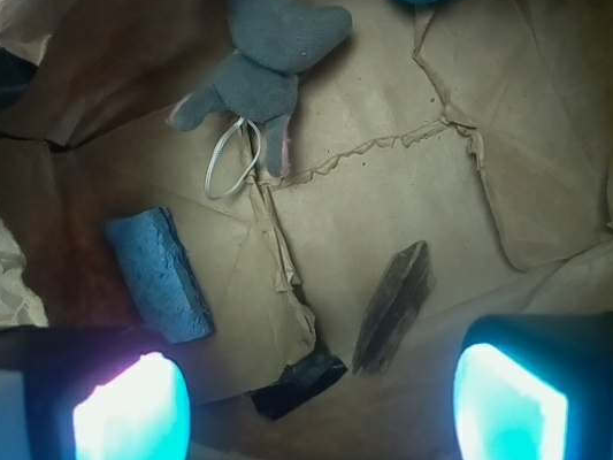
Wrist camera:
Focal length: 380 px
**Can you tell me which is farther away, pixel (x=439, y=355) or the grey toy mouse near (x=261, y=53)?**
pixel (x=439, y=355)

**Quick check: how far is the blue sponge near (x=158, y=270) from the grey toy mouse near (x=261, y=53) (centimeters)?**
11 centimeters

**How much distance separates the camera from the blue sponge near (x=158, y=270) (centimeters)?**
18 centimeters

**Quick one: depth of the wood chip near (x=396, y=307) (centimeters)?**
19 centimeters

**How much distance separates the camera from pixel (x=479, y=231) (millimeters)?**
189 millimeters

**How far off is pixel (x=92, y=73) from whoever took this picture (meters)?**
0.17 meters

